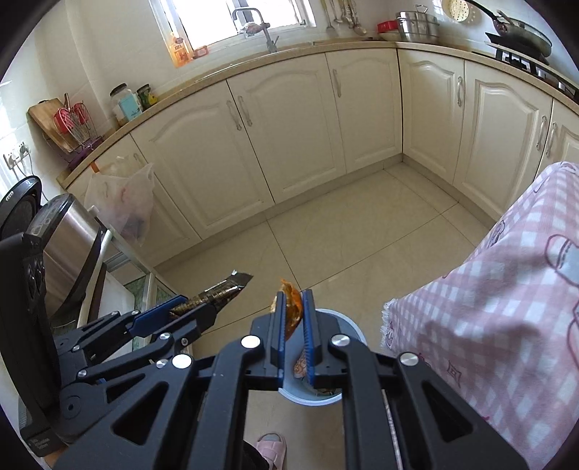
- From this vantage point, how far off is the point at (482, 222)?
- 811 mm or so.
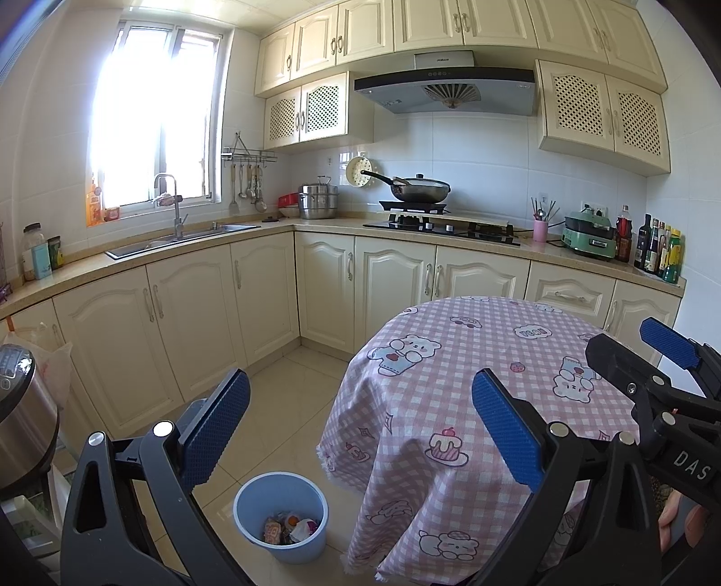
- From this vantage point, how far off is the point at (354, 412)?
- 437 mm or so.
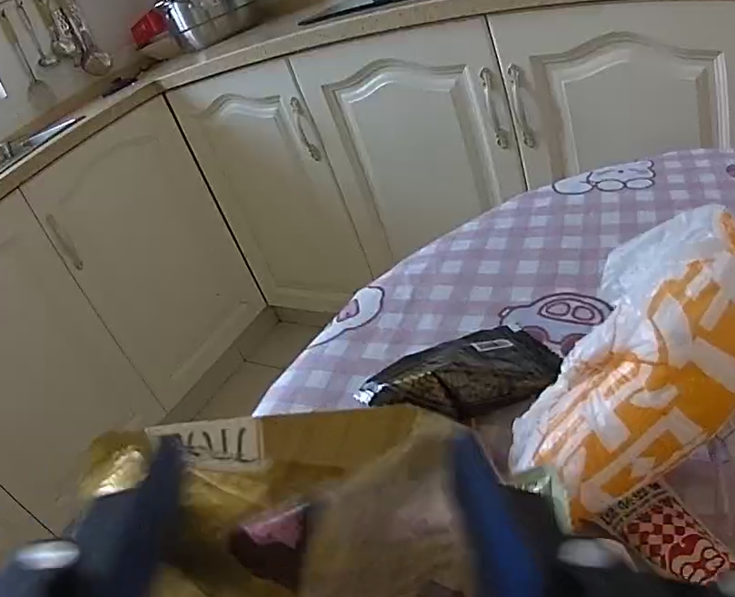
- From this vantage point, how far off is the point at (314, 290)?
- 1445 mm or so.
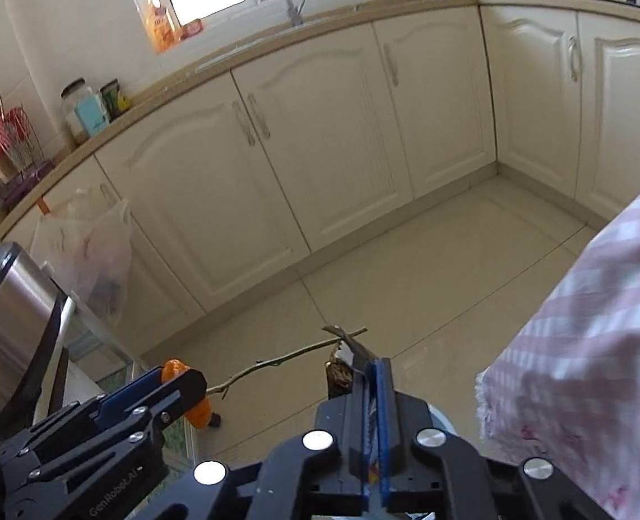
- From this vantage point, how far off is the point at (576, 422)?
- 145 mm or so.
